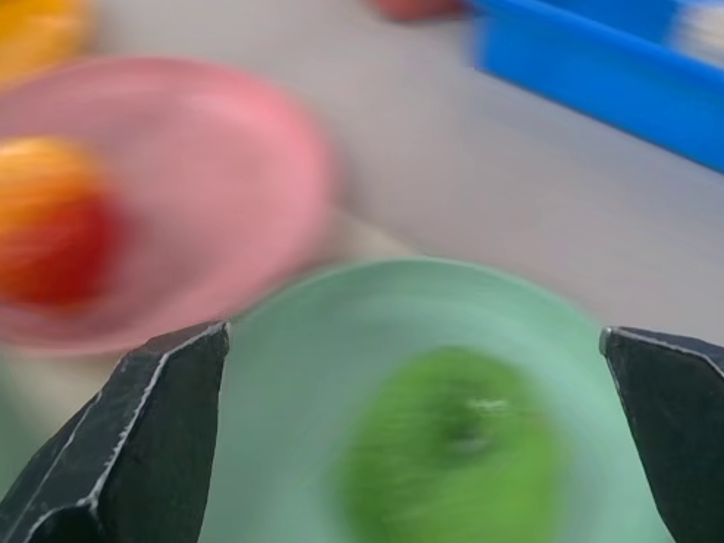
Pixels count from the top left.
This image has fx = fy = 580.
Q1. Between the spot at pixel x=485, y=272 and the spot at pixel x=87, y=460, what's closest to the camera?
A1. the spot at pixel x=87, y=460

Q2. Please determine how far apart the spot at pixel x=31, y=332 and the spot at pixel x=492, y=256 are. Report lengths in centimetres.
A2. 21.0 cm

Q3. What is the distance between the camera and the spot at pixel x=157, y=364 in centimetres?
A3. 7.4 cm

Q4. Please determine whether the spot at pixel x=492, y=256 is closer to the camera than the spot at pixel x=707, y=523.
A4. no

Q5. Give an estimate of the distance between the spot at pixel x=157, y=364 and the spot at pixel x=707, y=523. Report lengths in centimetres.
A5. 7.4 cm

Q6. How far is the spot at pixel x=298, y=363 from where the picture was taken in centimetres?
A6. 23.3 cm

